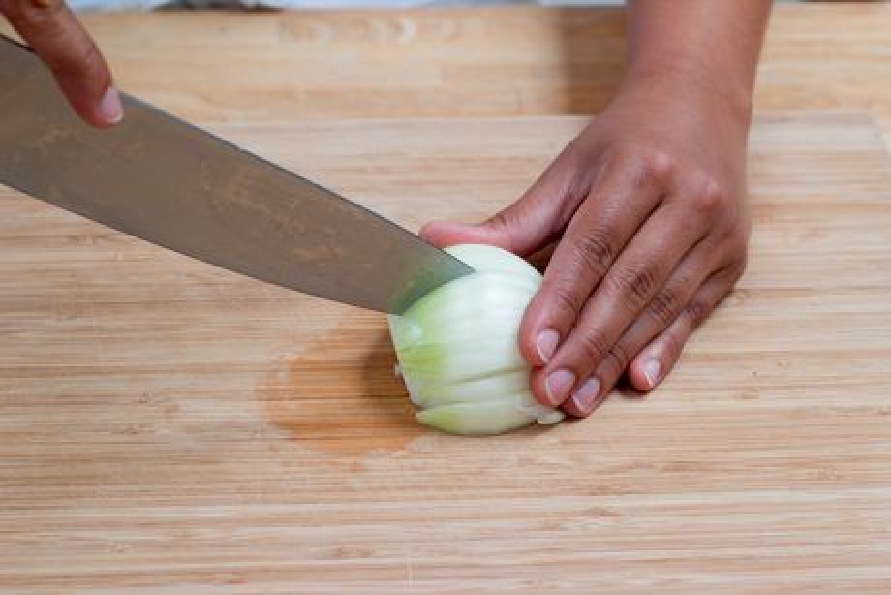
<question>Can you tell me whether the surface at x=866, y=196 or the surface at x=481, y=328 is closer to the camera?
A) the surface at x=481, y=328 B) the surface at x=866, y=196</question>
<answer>A</answer>
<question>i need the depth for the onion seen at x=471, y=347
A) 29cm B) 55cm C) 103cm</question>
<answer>B</answer>
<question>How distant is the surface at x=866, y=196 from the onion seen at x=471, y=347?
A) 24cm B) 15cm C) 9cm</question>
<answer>A</answer>
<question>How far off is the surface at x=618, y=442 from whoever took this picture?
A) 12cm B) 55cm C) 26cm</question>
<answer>B</answer>
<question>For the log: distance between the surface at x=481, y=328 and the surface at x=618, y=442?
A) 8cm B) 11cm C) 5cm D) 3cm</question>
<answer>A</answer>
